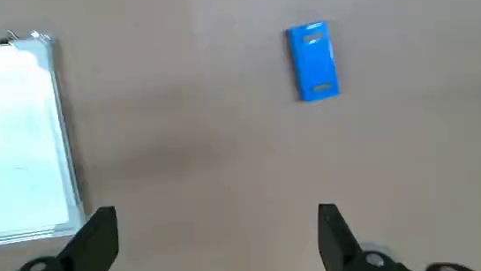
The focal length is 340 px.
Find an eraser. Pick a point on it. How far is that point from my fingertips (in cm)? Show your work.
Where the fingertips would meet: pixel (220, 206), depth ≈ 15.6 cm
Eraser: pixel (312, 61), depth ≈ 48.2 cm
Forward = object depth - fingertip depth = 48.2 - 15.6 = 32.6 cm
Right of the fingertips ≈ 11.2 cm
Down from the fingertips ≈ -9.1 cm
Total distance = √(forward² + right² + down²) = √(32.6² + 11.2² + (-9.1)²) = 35.7 cm
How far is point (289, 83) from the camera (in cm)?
51.5
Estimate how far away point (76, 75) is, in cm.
49.5
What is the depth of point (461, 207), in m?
0.56
